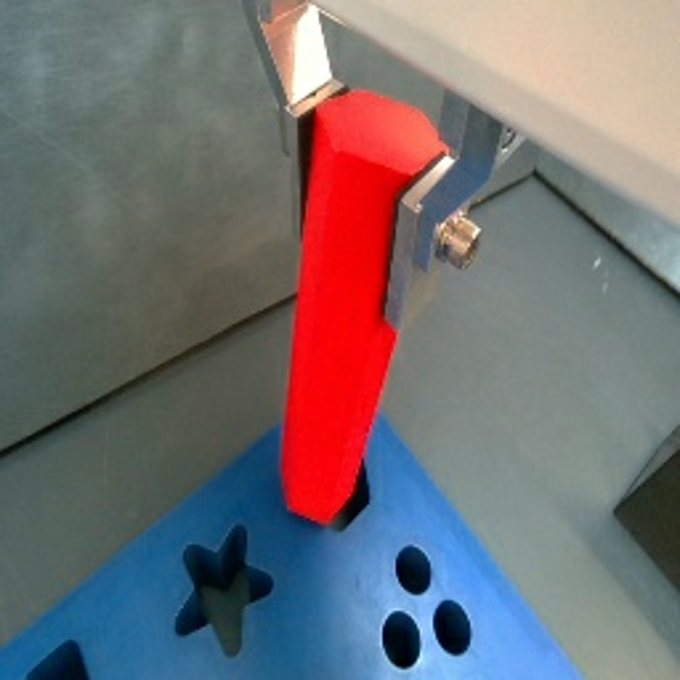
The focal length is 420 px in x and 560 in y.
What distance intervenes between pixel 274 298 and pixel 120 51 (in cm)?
17.2

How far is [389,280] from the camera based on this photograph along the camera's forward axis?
127mm

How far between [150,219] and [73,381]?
10.0 centimetres

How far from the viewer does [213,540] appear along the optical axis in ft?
0.692

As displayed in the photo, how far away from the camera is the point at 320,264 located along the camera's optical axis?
0.133 metres

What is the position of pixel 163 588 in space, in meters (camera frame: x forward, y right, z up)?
(0.197, -0.081, -0.088)

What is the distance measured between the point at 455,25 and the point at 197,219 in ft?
0.909

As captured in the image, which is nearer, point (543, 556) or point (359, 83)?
point (543, 556)

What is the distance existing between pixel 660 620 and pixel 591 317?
0.210 meters

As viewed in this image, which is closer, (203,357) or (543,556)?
(543,556)

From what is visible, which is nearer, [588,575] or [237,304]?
[588,575]

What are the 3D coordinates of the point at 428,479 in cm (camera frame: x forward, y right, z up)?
(24.0, 5.6, -5.9)

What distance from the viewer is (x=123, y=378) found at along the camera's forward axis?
0.298 m

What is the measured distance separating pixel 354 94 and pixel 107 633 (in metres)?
0.199

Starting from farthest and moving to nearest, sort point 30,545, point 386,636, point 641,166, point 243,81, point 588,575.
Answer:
1. point 243,81
2. point 588,575
3. point 30,545
4. point 386,636
5. point 641,166

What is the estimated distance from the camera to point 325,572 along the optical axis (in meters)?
0.209

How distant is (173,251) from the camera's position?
1.017 ft

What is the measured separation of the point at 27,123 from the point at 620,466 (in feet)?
1.499

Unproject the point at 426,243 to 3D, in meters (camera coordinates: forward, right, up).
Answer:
(0.110, 0.025, 0.020)

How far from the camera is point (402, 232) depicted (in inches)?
4.46

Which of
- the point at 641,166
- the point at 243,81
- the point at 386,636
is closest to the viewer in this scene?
the point at 641,166

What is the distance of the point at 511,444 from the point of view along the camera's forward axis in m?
0.318

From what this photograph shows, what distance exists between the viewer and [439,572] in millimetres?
214
